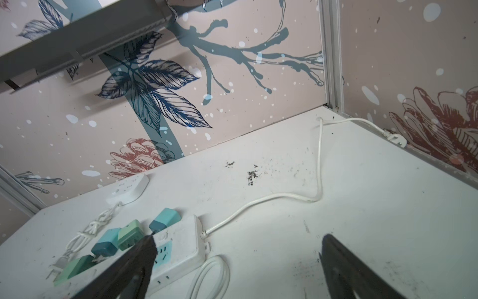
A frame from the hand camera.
For someone behind the camera facing the same way, is the green plug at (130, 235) on their right-hand side?
No.

Does moving the green plug to the image centre require decreasing its x-coordinate?
No.

